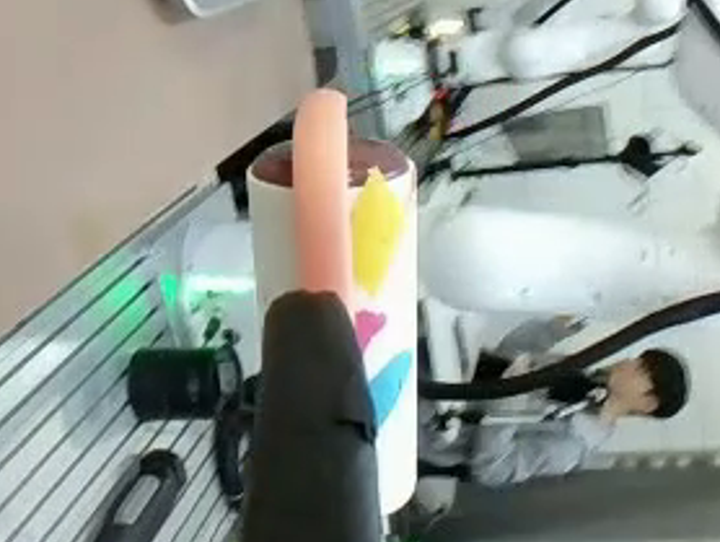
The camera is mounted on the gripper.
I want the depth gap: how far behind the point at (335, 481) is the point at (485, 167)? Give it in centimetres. approximately 277.3 centimetres
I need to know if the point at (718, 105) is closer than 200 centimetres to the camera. yes
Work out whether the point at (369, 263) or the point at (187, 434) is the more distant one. the point at (187, 434)
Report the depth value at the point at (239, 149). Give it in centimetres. approximately 93.9 centimetres
